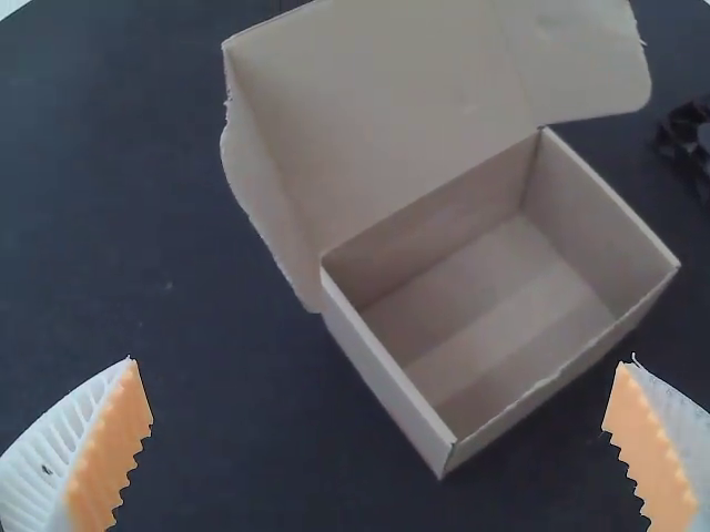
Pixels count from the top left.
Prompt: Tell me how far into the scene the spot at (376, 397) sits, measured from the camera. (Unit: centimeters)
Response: Approx. 38.1 cm

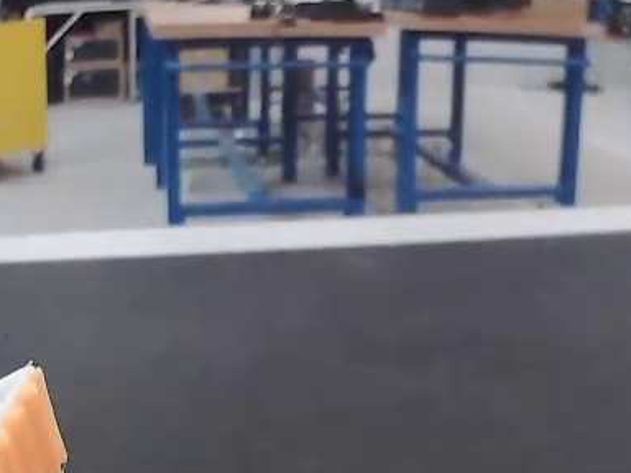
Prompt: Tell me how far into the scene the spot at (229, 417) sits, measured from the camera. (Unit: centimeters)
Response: Approx. 63.4 cm

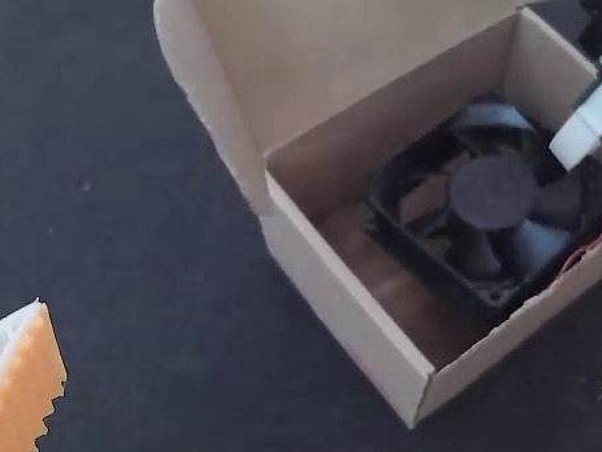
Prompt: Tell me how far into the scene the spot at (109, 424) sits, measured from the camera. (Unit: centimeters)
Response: Approx. 36.5 cm

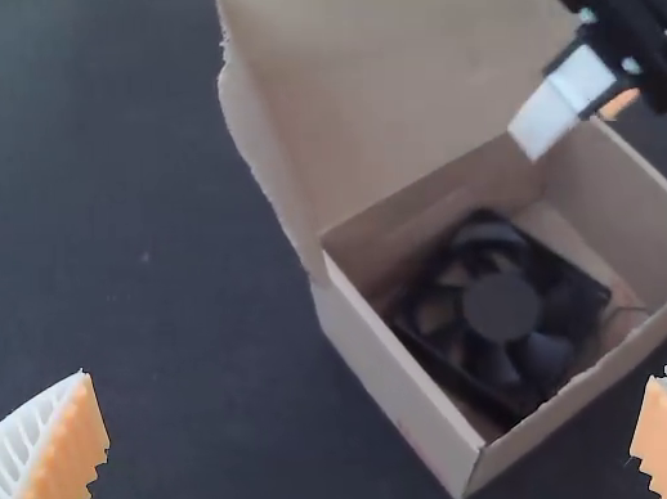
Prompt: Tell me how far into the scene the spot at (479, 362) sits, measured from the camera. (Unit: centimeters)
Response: Approx. 35.0 cm

